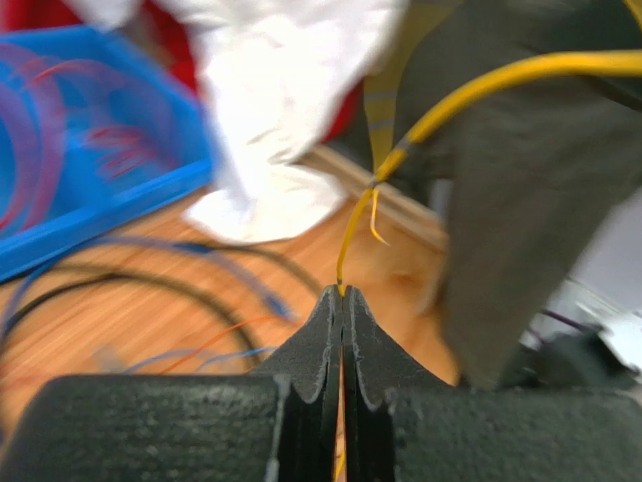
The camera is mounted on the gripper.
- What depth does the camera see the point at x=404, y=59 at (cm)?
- Estimated at 60.3cm.
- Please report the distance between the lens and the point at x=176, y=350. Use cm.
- Around 43.3cm.
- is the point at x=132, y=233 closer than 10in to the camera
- No
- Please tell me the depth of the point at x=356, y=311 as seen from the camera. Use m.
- Roughly 0.116m.
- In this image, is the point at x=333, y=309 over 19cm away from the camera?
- No
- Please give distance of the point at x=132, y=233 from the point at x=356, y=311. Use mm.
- The distance is about 457mm.
